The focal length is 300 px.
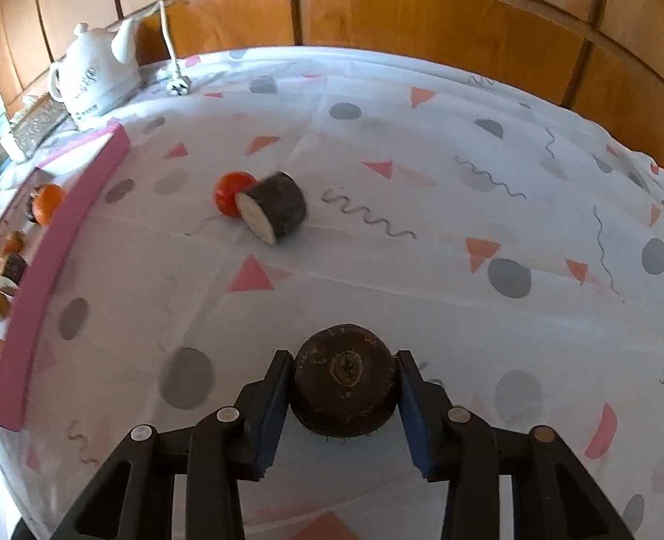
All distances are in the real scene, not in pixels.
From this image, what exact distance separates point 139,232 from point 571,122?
1.620 ft

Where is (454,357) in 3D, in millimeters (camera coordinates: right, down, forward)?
(60, 43, 132)

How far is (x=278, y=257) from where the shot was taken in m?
0.167

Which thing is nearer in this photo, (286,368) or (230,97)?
(286,368)

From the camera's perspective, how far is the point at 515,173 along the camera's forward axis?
21.1cm

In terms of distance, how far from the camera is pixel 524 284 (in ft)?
0.504

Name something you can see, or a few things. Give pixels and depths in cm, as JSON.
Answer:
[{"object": "small red fruit", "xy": [230, 190], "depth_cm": 17.0}, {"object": "dark brown round fruit", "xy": [344, 391], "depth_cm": 9.7}, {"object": "dark cut chunk", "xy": [276, 210], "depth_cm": 15.3}]

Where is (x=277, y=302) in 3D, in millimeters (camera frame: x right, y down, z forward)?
(-28, 17, 150)

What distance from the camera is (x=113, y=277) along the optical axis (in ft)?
0.521

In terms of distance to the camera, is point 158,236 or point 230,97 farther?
point 230,97

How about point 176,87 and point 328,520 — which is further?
point 176,87

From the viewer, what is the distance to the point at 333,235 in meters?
0.177

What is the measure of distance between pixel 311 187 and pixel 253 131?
10.0 centimetres

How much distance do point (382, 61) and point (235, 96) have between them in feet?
0.623

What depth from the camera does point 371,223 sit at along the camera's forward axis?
7.15 inches

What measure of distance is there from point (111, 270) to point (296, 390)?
0.157 m

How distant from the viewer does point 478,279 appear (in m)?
0.157

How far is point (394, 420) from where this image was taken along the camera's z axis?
0.381 ft
